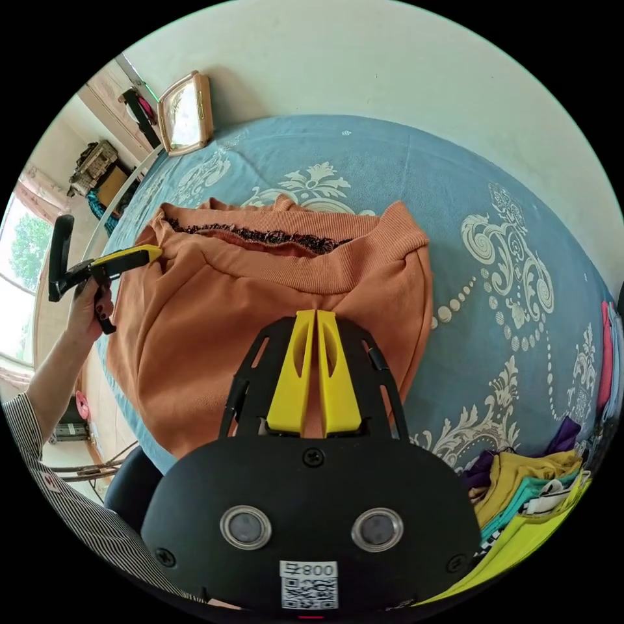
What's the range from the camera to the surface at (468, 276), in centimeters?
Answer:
Roughly 20.2 centimeters from the viewpoint.
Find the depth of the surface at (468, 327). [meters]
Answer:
0.189 meters.
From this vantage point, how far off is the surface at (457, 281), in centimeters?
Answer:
20.4 centimeters from the camera.
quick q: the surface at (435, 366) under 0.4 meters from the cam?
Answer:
Yes.
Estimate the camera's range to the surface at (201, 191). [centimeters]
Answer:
That's 36.0 centimeters.
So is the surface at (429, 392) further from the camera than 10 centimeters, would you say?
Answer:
Yes.
